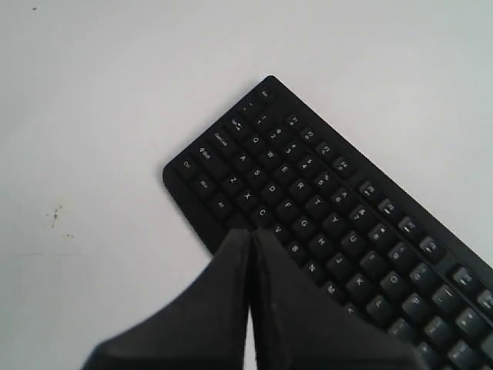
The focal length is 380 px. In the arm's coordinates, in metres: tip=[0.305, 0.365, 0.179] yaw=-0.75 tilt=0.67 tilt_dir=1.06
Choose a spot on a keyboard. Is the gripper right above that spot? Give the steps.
Keyboard: at (269, 167)
Spot straight below the gripper: (286, 283)
Offset right in the picture ≈ -0.012 m
Offset up in the picture ≈ 0.092 m
Picture right, in the arm's axes = (cos(yaw), sin(yaw)) = (cos(-0.75), sin(-0.75)) = (0.732, -0.682)
Picture up, in the arm's axes = (-sin(yaw), cos(yaw)) = (0.682, 0.732)
Move = offset right × picture right + offset up × picture up = -0.012 × (0.732, -0.682) + 0.092 × (0.682, 0.732) = (0.054, 0.076) m
New position = tip + move = (0.305, 0.365) + (0.054, 0.076) = (0.359, 0.441) m
Length of the move = √(0.054² + 0.076²) = 0.093 m
Lined up (within 0.02 m)? 0.093 ≥ 0.02, so no
